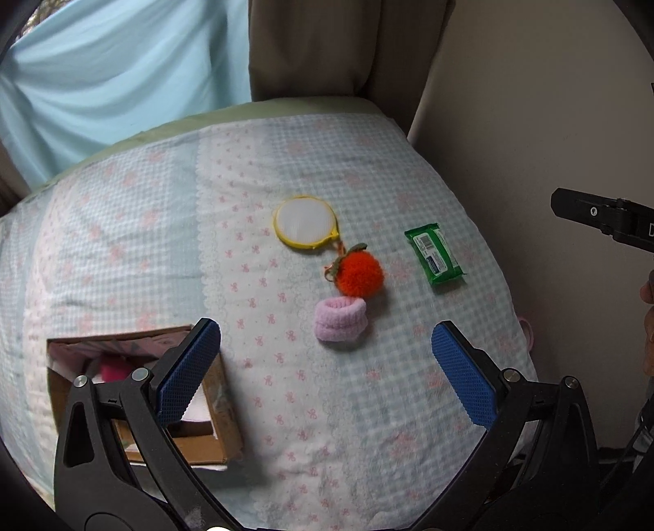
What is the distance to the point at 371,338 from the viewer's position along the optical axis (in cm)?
35.7

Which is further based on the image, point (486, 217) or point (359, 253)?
point (486, 217)

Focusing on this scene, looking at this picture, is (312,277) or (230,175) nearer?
(312,277)

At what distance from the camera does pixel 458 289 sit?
404 mm

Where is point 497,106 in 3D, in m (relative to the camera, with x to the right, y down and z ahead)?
(0.424, -0.360, 0.447)

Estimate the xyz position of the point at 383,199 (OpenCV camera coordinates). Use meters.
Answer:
(0.110, -0.100, 0.485)

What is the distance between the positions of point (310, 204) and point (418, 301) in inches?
9.93

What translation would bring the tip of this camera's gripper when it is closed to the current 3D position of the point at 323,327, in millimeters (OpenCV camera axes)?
(-7, 71, 200)

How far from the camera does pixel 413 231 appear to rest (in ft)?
1.413

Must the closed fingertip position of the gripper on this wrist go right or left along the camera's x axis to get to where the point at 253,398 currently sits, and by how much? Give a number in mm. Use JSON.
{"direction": "left", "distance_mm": 105}

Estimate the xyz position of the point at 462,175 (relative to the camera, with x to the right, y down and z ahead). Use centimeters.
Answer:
(39.9, -22.0, 65.1)

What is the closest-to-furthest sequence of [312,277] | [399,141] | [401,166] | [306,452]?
[306,452] < [312,277] < [401,166] < [399,141]

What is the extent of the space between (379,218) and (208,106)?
819 millimetres

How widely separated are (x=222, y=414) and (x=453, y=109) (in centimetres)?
86.8

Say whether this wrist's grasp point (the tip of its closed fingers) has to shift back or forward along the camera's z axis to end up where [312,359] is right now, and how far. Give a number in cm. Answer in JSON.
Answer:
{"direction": "forward", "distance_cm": 20.5}

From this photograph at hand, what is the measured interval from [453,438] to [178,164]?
0.764 meters

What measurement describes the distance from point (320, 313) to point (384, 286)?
0.407ft

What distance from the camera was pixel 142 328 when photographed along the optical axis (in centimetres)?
32.0

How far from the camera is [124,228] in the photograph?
1.303 ft

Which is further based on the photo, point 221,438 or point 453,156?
point 453,156

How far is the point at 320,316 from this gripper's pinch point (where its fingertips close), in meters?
0.210

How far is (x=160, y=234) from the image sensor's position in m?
0.402

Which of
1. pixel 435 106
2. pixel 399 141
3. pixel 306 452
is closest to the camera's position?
pixel 306 452

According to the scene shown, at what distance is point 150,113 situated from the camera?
67.7 cm

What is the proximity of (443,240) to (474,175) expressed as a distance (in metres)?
0.344

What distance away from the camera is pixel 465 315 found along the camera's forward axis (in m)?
0.380

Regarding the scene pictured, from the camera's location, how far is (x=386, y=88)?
687 millimetres
